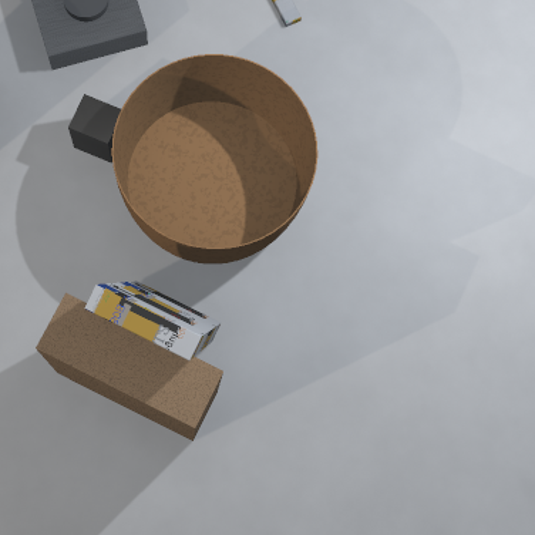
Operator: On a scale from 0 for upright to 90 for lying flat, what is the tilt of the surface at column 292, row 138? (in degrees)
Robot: 9 deg
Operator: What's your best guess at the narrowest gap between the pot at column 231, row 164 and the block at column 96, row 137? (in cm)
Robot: 0.7 centimeters
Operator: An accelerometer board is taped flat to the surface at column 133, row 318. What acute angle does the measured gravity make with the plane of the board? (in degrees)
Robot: 75 deg
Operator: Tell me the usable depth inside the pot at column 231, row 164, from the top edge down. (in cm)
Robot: 8.2 centimeters
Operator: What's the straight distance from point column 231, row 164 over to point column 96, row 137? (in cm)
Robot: 12.7 centimeters
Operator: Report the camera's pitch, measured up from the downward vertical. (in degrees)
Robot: 14 deg
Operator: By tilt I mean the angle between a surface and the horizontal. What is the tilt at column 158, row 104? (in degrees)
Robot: 82 deg
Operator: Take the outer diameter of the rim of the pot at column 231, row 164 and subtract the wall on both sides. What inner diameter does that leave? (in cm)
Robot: 16.8 centimeters
